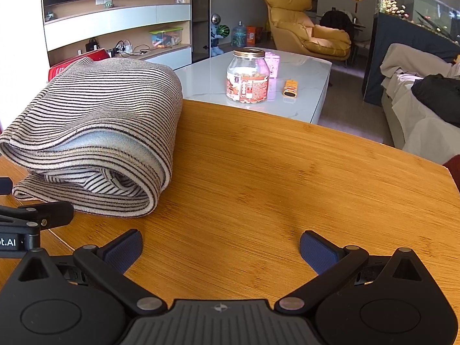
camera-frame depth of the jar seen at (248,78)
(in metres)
Approx. 0.594 metres.

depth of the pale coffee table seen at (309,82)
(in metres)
Approx. 0.840 metres.

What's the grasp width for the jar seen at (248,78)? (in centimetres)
Approx. 11.5 centimetres.

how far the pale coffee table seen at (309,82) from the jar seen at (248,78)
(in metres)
Approx. 0.381 metres.

